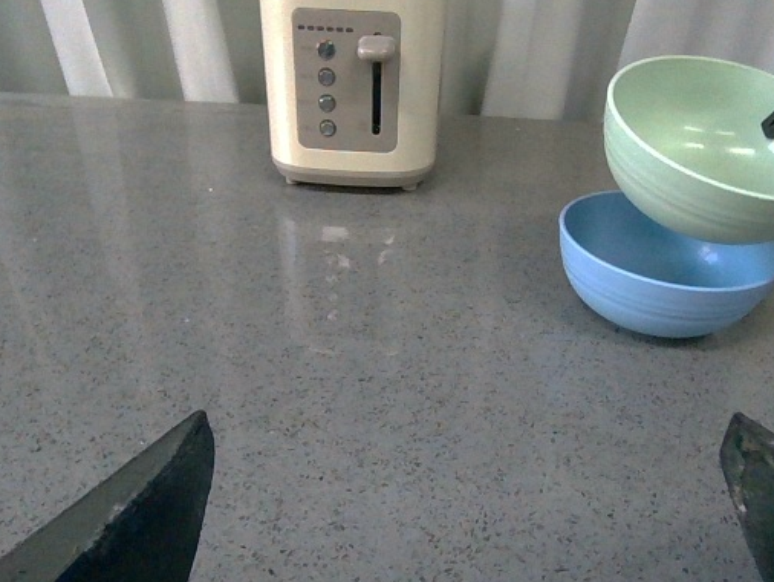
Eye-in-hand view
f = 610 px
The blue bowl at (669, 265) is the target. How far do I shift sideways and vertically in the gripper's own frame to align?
18.0 cm right, 12.2 cm down
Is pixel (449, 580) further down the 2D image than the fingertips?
yes
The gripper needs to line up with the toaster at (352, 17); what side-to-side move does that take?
4.8 cm left
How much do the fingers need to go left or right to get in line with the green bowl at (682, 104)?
17.6 cm right
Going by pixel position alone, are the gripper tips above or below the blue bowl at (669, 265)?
below
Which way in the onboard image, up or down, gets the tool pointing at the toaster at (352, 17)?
up
